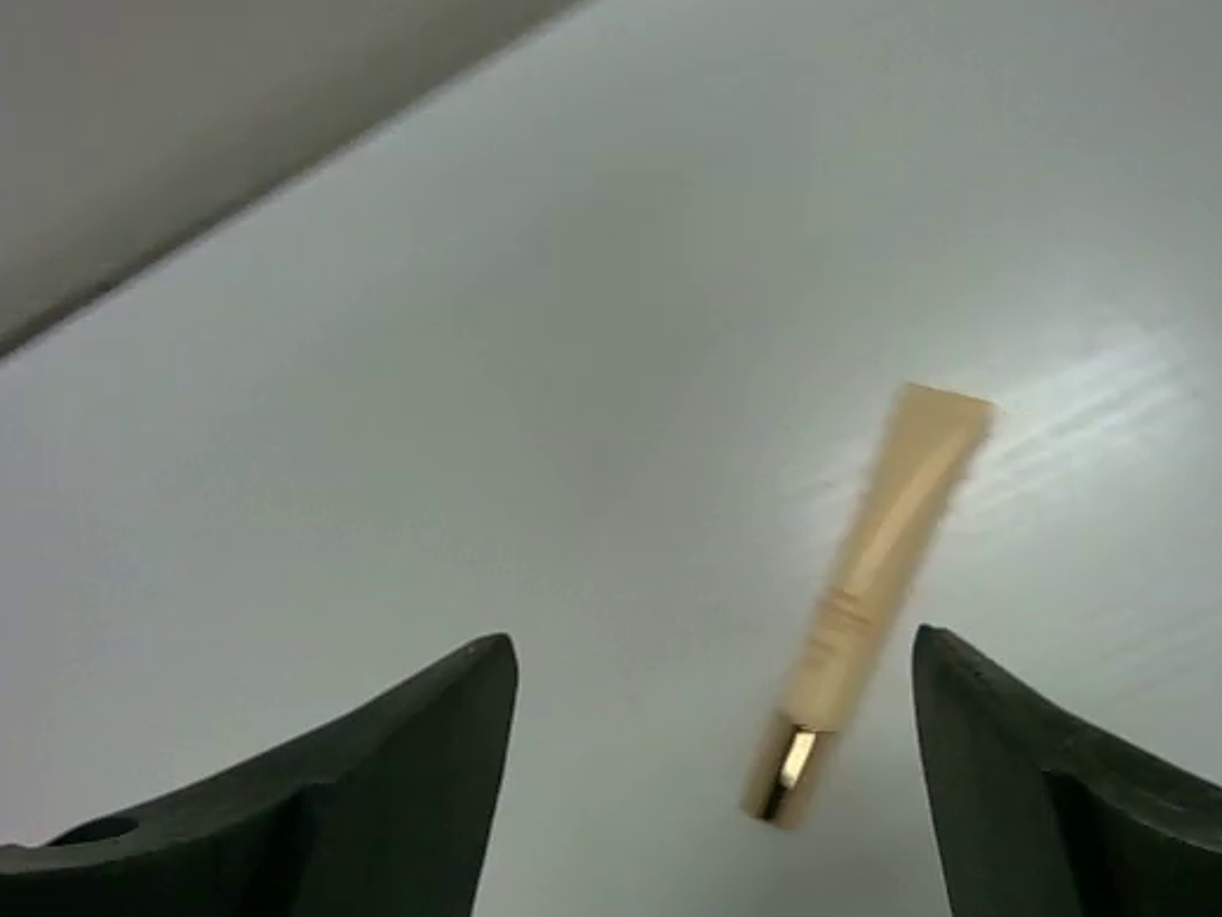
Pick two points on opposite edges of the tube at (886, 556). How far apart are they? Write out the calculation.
Physical size ≈ 13.2 cm
Endpoints: (778, 827), (952, 392)
Size in the image = √((952 - 778)² + (827 - 392)²) = 469 px
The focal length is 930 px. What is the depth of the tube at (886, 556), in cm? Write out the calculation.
Depth = focal length · physical size / size in the image = 930 · 13.2 / 469 = 26.2 cm
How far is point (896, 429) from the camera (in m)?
0.262
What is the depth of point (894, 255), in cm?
26.8
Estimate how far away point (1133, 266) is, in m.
0.251
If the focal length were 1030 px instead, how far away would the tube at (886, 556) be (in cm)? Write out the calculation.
Depth = focal length · physical size / size in the image = 1030 · 13.2 / 469 = 29.0 cm
